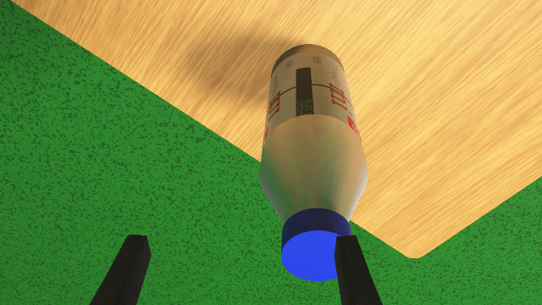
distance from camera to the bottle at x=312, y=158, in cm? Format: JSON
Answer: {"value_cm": 19.0}
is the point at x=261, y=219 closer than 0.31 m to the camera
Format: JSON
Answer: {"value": false}
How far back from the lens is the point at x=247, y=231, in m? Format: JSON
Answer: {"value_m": 0.409}
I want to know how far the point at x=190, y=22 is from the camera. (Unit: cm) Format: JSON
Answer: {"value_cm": 29.3}
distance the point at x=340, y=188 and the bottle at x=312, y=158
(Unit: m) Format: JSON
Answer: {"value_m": 0.019}
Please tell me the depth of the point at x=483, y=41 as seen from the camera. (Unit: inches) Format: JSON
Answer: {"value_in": 11.5}
